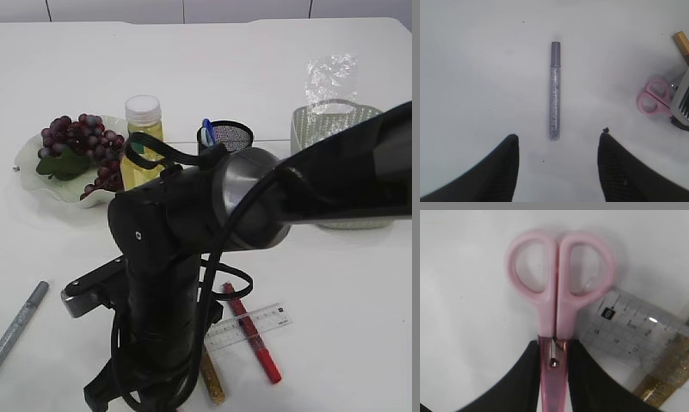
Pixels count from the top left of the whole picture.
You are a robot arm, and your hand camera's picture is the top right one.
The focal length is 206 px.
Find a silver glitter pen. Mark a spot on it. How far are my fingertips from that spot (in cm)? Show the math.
Where the fingertips would meet: pixel (559, 155), depth: about 12.0 cm
Silver glitter pen: pixel (555, 90), depth: about 26.5 cm
Ahead = object depth - fingertip depth = 26.5 - 12.0 = 14.5 cm
Right of the fingertips: about -0.2 cm
Down from the fingertips: about -4.0 cm
Straight-line distance = sqrt(ahead^2 + right^2 + down^2) = sqrt(14.5^2 + (-0.2)^2 + (-4.0)^2) = 15.0 cm
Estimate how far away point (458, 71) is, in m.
0.27
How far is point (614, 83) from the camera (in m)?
0.28
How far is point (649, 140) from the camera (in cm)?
29.1
